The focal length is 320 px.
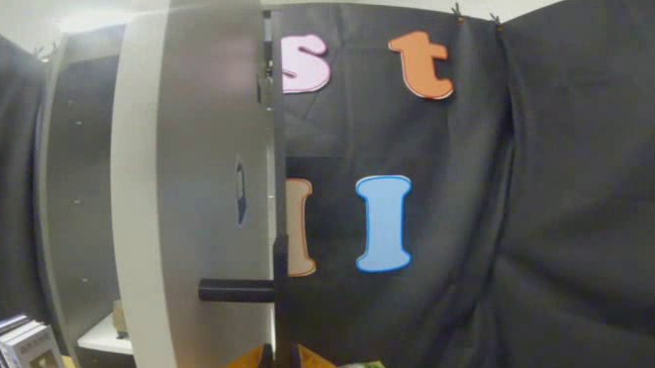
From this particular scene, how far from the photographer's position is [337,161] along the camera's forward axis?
0.86m

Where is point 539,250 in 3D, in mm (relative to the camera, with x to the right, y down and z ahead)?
(605, 188, 751)

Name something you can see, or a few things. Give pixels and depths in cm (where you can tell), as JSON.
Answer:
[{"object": "black bar handle", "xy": [234, 290]}, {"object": "shoe cabinet", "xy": [76, 226], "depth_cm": 44.1}, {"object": "pale shelf", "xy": [106, 337], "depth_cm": 39.0}]

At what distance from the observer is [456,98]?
2.897ft

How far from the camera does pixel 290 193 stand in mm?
846

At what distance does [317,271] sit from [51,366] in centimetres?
79.7

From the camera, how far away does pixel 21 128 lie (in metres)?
0.72

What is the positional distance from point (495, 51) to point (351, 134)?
1.967 ft

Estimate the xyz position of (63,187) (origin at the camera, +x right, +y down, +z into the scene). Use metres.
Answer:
(-0.428, -0.008, 0.405)

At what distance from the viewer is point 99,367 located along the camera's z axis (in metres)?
0.41

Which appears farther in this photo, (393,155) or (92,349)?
(393,155)

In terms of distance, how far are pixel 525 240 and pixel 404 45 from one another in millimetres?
737

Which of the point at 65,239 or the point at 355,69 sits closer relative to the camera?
the point at 65,239

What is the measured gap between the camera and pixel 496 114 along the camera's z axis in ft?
2.79

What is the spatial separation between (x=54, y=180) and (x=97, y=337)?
1.035 ft

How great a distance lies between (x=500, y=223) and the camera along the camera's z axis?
0.86 meters

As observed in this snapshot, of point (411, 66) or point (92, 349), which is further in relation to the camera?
point (411, 66)

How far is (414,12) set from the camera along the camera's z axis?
0.89 m
